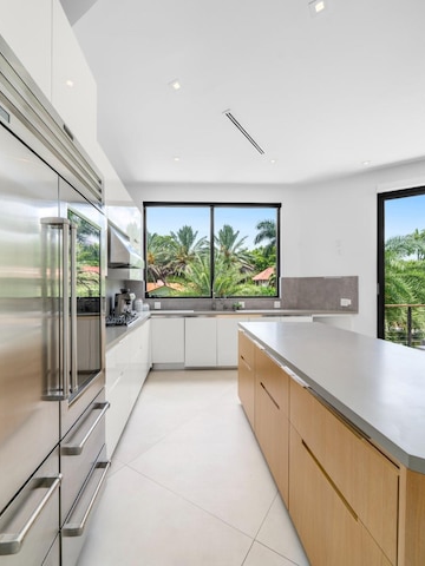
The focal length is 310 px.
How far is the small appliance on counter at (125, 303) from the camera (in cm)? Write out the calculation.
Edges: (124, 288), (124, 315)
Physical size ≈ 36.3 cm
Size in the image = 315 − 288 = 27 px
Depth = focal length × physical size / size in the image = 310 × 36.3 / 27 = 416.8 cm
